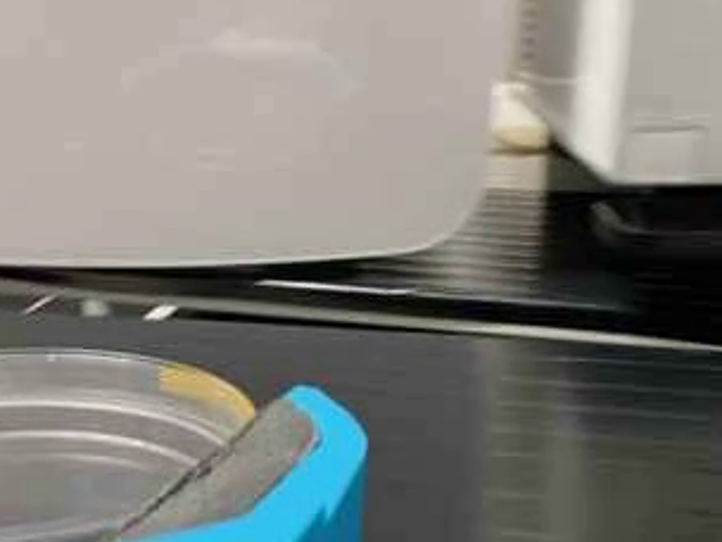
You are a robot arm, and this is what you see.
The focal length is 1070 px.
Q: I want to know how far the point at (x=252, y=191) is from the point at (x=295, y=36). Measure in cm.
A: 5.5 centimetres
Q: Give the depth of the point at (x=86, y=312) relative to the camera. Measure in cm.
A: 39.4 centimetres
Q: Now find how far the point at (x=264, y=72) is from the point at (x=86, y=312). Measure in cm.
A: 11.4 centimetres
